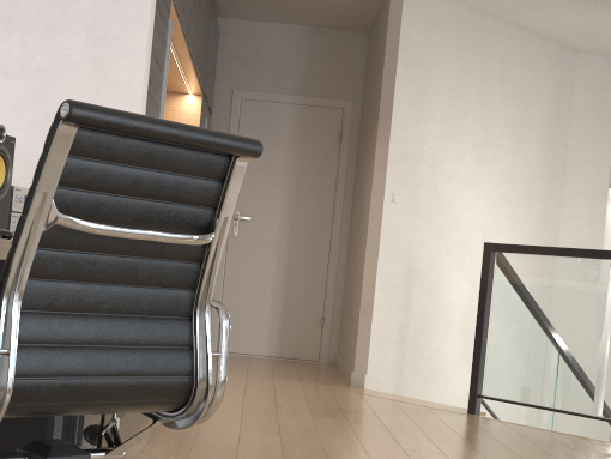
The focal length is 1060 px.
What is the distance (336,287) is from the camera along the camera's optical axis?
859cm

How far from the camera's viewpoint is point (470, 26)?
25.1ft

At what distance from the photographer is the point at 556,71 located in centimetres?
853

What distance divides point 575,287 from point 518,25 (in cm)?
287

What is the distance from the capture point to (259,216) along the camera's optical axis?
859cm

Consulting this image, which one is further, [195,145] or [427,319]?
[427,319]

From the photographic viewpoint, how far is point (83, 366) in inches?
76.5

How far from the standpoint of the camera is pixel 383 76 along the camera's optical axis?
713cm

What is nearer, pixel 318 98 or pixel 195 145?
pixel 195 145

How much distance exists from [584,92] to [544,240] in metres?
1.25

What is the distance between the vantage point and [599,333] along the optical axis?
18.8 ft

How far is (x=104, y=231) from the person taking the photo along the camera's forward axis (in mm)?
1862

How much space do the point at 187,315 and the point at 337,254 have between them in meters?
6.47

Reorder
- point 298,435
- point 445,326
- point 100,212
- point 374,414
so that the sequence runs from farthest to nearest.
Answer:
point 445,326, point 374,414, point 298,435, point 100,212

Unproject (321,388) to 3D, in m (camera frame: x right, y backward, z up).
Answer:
(0.10, -6.73, -1.01)

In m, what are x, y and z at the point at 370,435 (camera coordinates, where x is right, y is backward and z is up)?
(0.30, -4.97, -0.97)

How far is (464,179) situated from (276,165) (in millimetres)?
1657

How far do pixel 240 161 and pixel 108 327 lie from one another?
0.41 metres

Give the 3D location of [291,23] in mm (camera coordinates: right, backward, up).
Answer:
(-115, -8615, 1653)

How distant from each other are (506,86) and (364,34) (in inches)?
51.4

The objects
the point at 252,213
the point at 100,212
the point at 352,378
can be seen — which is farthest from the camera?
the point at 252,213

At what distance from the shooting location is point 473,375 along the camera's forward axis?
621 cm

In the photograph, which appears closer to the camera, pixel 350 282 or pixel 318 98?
pixel 350 282
